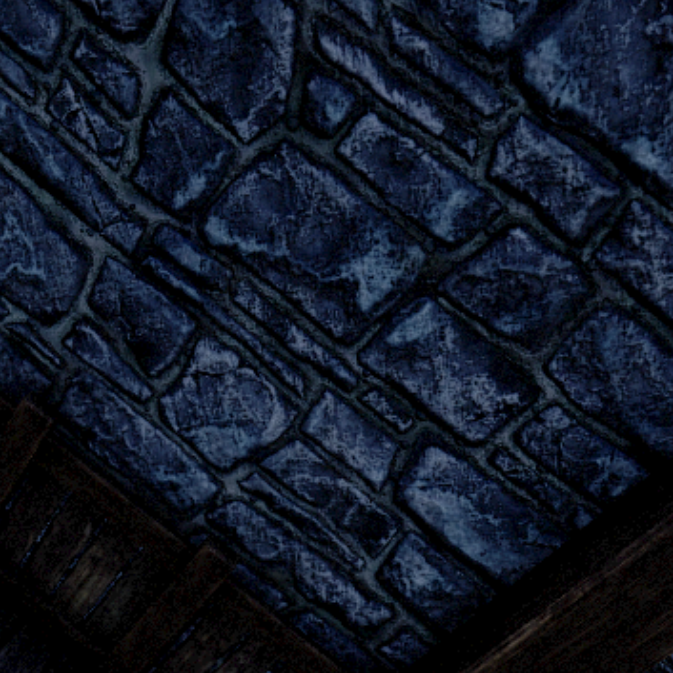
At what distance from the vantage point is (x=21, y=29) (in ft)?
7.07

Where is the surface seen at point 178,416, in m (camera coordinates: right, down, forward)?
(-0.67, 0.34, 2.48)

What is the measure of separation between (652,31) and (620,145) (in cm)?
31

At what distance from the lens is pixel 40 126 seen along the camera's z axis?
2.24m

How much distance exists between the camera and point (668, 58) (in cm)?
194

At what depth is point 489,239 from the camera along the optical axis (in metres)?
2.14

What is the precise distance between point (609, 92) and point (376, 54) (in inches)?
27.8

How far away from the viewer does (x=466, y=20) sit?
198 centimetres

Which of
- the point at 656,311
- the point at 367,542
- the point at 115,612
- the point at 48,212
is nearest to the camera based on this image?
the point at 656,311

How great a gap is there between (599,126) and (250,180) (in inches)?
44.0

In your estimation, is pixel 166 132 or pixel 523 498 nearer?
pixel 166 132

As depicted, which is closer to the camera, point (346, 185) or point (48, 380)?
point (346, 185)

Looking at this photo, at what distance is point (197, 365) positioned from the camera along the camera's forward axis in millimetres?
2406

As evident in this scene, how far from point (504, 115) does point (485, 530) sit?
1495 millimetres

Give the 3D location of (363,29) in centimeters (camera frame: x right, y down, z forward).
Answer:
(7, -97, 202)

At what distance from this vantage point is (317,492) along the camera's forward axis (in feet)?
8.13

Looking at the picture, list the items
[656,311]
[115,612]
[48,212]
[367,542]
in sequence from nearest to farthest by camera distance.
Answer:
1. [656,311]
2. [48,212]
3. [367,542]
4. [115,612]

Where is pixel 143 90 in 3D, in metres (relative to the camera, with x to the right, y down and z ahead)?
(-0.70, -0.88, 2.16)

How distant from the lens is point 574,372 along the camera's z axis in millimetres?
2212

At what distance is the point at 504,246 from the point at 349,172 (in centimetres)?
57

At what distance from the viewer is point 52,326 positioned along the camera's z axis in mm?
2454

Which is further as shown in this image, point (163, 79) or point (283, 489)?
point (283, 489)

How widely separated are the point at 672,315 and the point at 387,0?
135 cm
